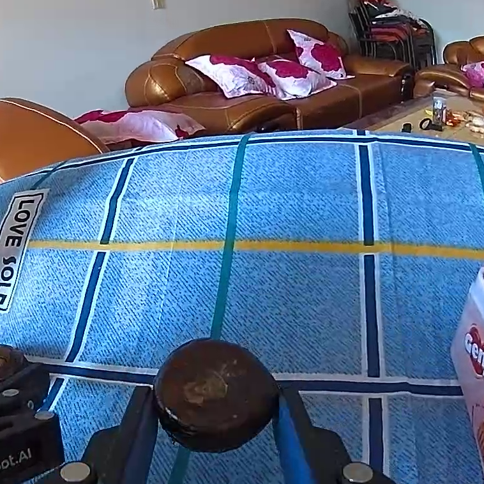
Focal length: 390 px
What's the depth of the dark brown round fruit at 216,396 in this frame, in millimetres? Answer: approximately 111 mm
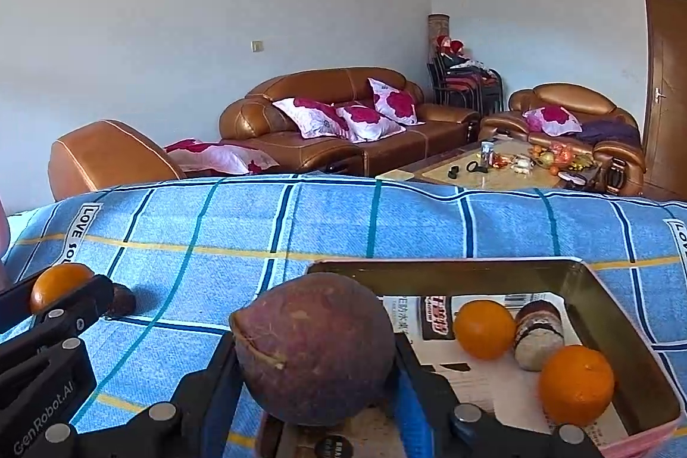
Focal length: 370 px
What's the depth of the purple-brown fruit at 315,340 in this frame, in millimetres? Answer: approximately 90 mm
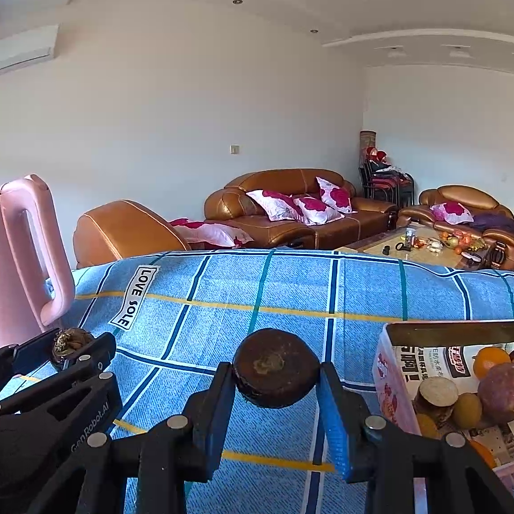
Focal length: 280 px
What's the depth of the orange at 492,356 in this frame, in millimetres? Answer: approximately 183 mm
